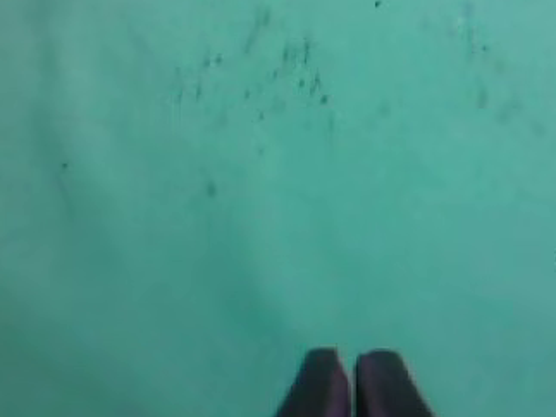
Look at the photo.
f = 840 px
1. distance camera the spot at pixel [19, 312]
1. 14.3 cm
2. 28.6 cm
2.
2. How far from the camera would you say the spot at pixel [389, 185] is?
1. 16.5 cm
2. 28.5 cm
2.
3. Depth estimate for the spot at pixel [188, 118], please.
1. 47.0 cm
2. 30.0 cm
2.
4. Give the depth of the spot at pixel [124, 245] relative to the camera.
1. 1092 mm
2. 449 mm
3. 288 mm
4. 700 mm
3.
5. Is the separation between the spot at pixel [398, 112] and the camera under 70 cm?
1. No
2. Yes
2.
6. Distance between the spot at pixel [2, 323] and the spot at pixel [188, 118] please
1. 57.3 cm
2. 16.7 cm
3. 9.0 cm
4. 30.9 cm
3.
